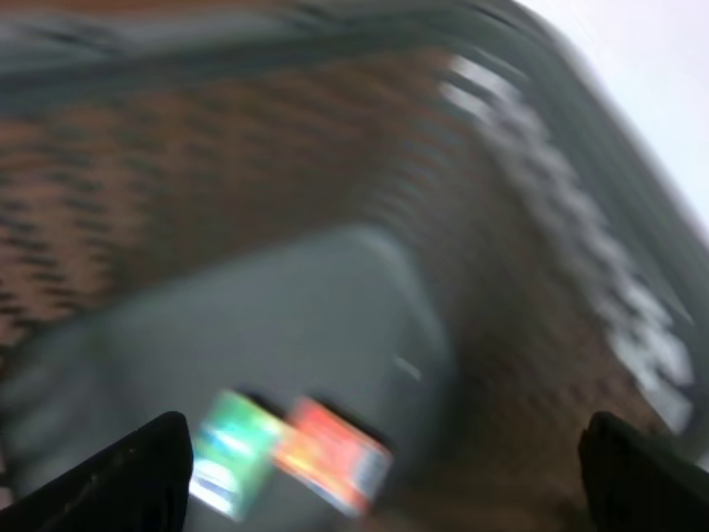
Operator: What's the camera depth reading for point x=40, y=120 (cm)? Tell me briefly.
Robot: I'd say 23.1cm.
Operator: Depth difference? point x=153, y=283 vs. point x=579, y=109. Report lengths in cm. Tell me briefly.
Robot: Point x=153, y=283 is 10.3cm farther back.
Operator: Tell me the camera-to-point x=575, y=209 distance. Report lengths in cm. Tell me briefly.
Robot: The depth is 32.1cm.
